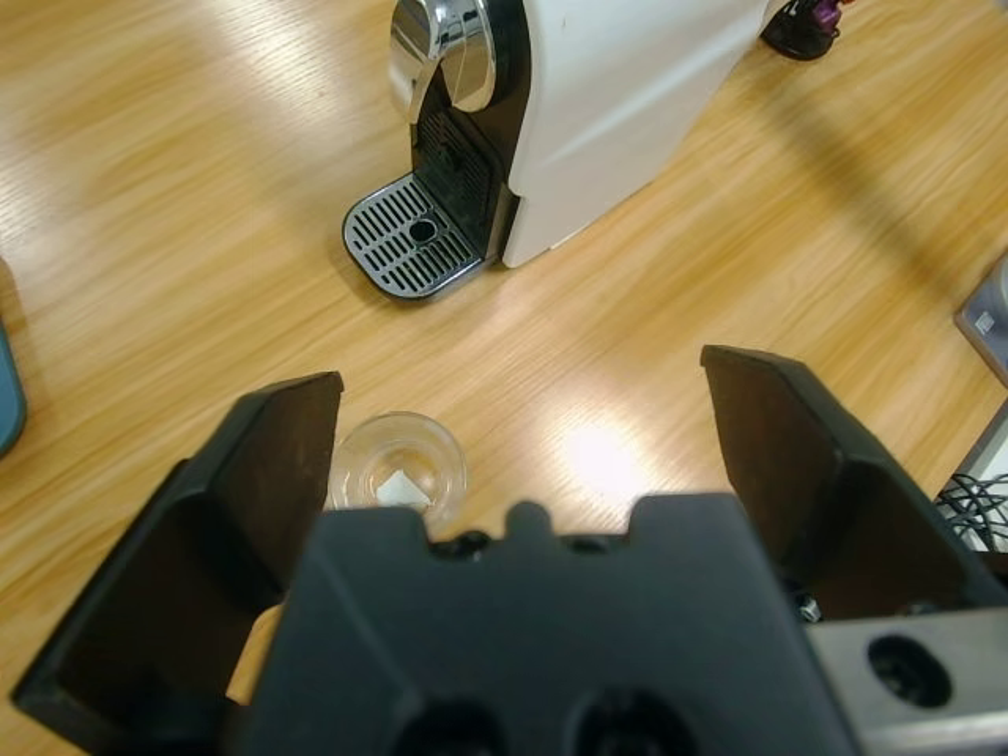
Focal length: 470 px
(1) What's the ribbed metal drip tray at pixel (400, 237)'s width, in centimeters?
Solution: Approx. 7.3cm.
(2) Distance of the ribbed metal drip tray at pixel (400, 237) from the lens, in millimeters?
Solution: Approx. 331mm.
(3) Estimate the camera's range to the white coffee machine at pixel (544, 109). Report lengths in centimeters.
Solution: Approx. 20.8cm.
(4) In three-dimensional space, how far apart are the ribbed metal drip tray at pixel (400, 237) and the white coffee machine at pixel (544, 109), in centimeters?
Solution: Approx. 15.5cm.
